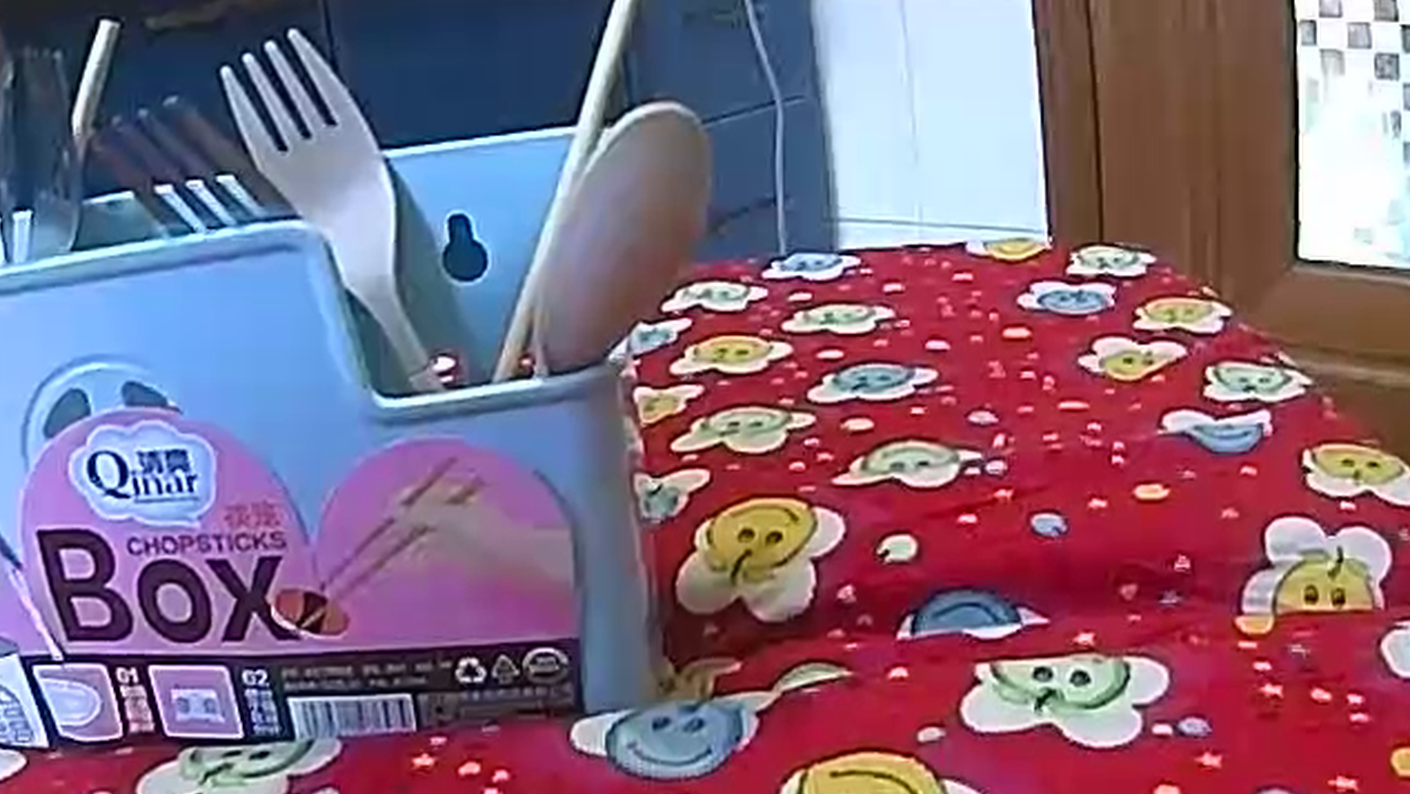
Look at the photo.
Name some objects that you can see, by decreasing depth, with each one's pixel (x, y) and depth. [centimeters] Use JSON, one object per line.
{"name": "silver fork", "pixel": [301, 130], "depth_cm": 29.0}
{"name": "wooden spoon", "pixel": [637, 214], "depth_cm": 21.9}

